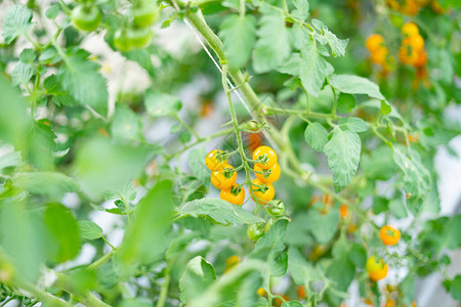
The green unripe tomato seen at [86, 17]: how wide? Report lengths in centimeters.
2.7 cm
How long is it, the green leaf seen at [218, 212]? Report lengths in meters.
0.095 m
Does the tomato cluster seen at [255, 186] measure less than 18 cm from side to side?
yes
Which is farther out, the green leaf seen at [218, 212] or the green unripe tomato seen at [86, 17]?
the green leaf
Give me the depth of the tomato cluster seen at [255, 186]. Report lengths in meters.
0.753 m
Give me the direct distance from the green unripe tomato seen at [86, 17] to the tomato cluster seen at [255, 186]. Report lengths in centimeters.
28.3 cm
